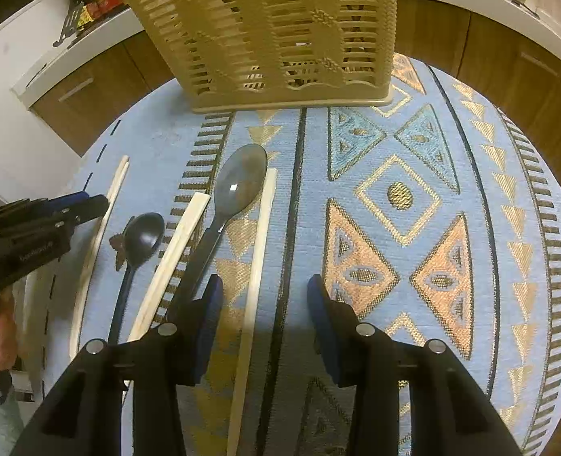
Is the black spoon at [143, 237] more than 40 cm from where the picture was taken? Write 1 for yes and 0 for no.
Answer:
0
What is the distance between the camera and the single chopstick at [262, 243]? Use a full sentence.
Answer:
The camera depth at the single chopstick at [262, 243] is 14.5 cm.
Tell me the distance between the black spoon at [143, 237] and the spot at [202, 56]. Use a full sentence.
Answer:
The spot at [202, 56] lies at a distance from the black spoon at [143, 237] of about 14.3 cm.
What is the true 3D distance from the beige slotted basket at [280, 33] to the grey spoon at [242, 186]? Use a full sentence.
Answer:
Measured point to point, the beige slotted basket at [280, 33] and the grey spoon at [242, 186] are 10.8 cm apart.
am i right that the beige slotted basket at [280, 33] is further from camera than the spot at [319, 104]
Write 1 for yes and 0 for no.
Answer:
0
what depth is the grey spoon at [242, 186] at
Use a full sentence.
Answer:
The estimated depth of the grey spoon at [242, 186] from the camera is 15.7 cm.
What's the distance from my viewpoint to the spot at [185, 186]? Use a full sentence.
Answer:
From the lens, the spot at [185, 186] is about 17.6 cm away.
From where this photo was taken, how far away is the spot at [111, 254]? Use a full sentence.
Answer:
From the lens, the spot at [111, 254] is about 16.6 cm away.
